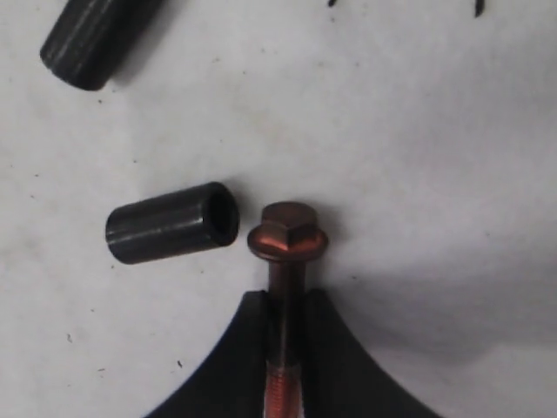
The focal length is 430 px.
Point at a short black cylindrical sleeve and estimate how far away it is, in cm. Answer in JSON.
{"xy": [172, 232], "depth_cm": 9.8}
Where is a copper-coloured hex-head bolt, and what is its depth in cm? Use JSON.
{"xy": [286, 236], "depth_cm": 9.3}
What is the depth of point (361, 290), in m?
0.107
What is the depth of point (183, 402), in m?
0.064
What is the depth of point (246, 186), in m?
0.110
